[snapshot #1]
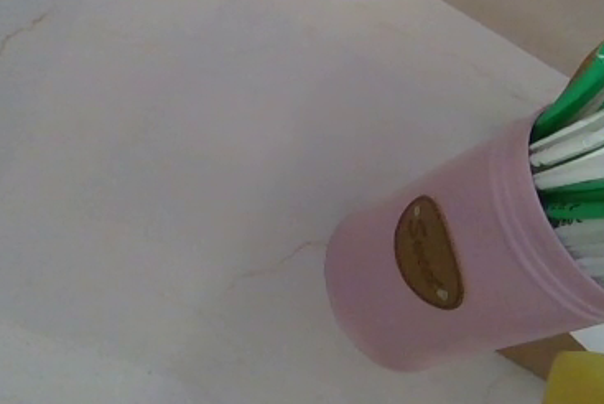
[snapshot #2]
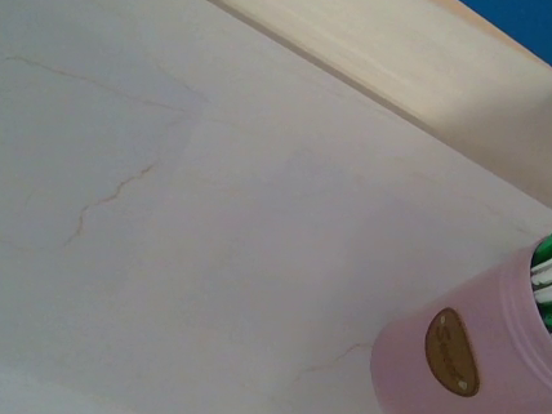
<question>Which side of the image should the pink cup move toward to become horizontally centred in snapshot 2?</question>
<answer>Left.</answer>
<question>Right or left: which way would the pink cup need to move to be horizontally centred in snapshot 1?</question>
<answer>Left.</answer>
